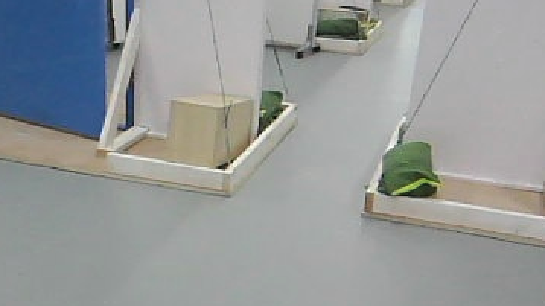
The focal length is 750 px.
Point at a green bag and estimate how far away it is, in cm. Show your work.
Position in the image: (408, 174)
Edge pixels: (382, 169), (433, 169)
Size in the image = 433 - 382 = 51 px
True size ≈ 17.9 cm
Depth = focal length * true size / size in the image = 750 * 17.9 / 51 = 263.2 cm
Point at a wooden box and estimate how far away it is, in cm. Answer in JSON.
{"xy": [198, 139], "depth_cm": 301.5}
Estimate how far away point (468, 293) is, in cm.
227.7
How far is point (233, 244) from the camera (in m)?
2.52
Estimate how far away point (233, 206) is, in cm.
281.4
